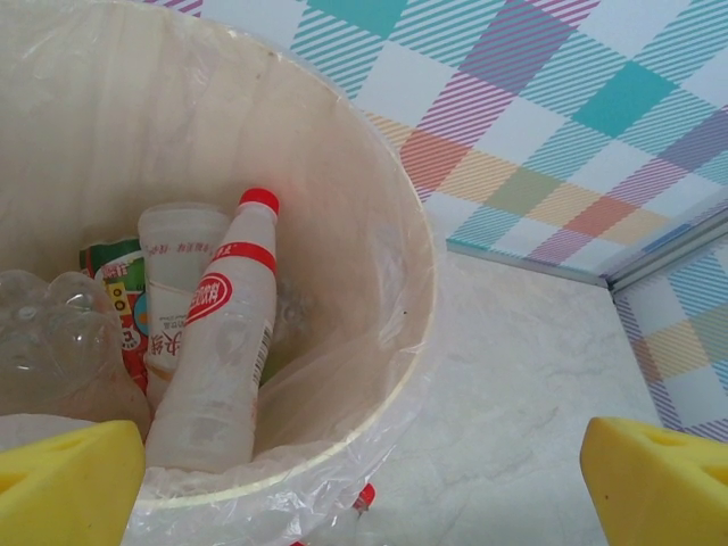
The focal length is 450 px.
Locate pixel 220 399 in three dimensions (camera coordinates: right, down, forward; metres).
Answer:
(-0.073, 0.067, 0.237)

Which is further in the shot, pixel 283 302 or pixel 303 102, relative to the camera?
pixel 283 302

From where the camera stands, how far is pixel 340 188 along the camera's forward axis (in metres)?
0.308

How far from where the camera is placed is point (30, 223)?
312mm

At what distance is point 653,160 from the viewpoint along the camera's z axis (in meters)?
0.638

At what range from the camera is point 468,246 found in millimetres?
765

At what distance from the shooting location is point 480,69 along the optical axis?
1.602 ft

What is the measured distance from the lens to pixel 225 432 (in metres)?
0.229

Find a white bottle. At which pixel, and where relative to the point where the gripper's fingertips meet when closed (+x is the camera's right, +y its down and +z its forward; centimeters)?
(222, 364), offset (-7.7, 1.6, 15.9)

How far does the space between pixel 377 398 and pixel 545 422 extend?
20.72 inches

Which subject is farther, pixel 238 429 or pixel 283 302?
pixel 283 302

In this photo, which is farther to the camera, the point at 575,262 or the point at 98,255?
the point at 575,262

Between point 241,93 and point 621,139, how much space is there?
528 millimetres

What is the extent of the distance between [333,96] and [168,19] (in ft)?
0.341

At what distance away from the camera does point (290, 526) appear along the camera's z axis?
157 mm

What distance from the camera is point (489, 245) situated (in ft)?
2.569

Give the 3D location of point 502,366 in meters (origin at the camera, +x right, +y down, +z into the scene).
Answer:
(0.209, 0.133, 0.644)

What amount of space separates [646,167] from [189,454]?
0.709 m
